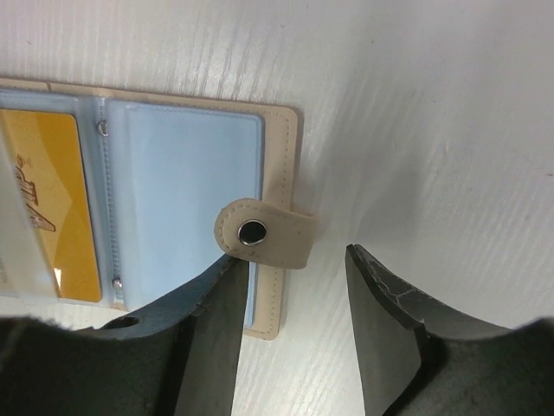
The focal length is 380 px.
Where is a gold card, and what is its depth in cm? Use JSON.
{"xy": [41, 133], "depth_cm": 15.6}
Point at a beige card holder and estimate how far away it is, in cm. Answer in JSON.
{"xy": [280, 251], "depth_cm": 13.4}
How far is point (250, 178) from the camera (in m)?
0.15
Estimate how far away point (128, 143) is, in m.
0.15
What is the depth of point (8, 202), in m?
0.17
